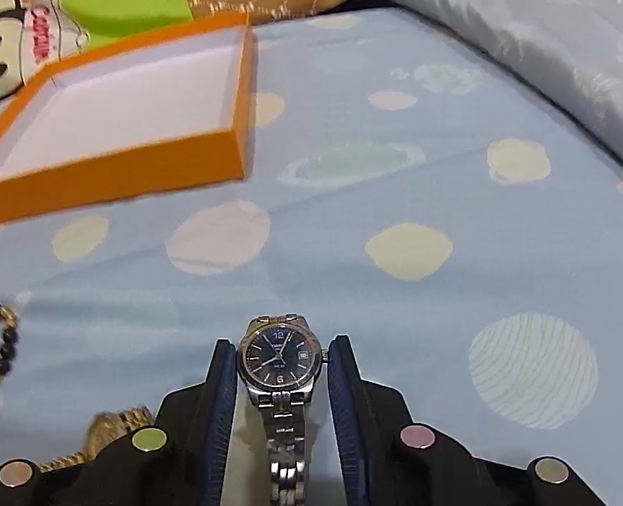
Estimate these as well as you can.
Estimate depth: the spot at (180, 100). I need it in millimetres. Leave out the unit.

301

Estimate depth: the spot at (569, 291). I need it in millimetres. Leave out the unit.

157

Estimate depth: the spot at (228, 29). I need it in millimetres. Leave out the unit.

354

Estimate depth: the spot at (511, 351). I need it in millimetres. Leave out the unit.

145

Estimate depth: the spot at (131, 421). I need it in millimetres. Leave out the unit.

135

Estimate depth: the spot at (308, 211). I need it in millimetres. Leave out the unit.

206

